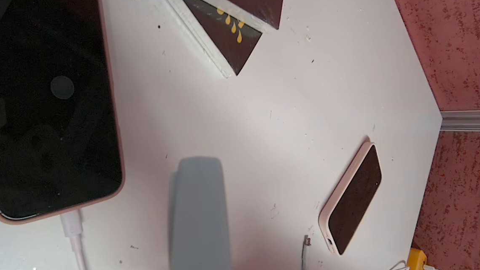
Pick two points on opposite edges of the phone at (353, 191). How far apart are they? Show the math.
Real size ~ 15.1 cm
Edges: (326, 243), (376, 149)
Apparent size = sqrt((376 - 326)**2 + (243 - 149)**2) = 106 px
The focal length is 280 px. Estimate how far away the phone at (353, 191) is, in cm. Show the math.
Distance from the camera = focal length * real size / apparent size = 280 * 15.1 / 106 = 39.9 cm
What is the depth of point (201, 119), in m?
0.231
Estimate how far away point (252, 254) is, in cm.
28.6
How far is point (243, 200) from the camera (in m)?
0.270
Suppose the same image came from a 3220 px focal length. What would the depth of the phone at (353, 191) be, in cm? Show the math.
Distance from the camera = focal length * real size / apparent size = 3220 * 15.1 / 106 = 458.7 cm
